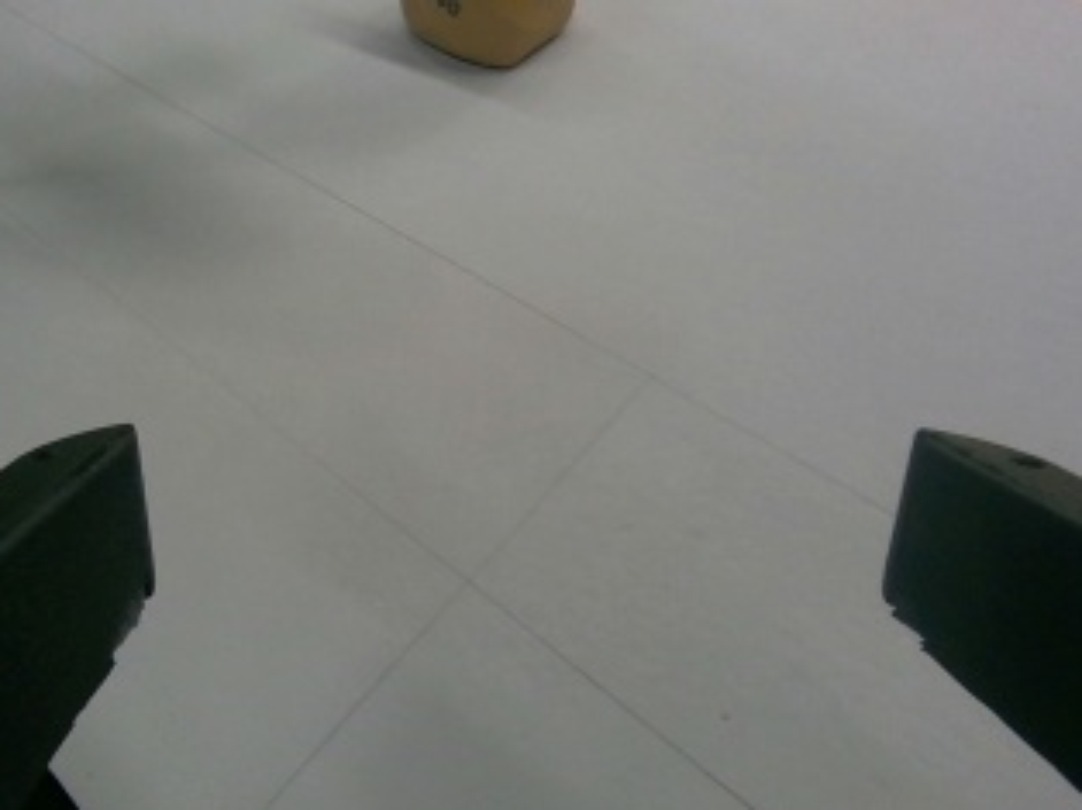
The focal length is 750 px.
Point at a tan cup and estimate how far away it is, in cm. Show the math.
Pixel: (501, 43)
Endpoints: (418, 34), (556, 34)
Size in pixels = 556 - 418 = 138 px
True size ≈ 6.5 cm
Distance = focal length × true size / size in pixels = 750 × 6.5 / 138 = 35.3 cm
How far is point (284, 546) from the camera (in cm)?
22.5
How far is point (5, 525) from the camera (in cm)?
6.5
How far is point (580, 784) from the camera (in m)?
0.183
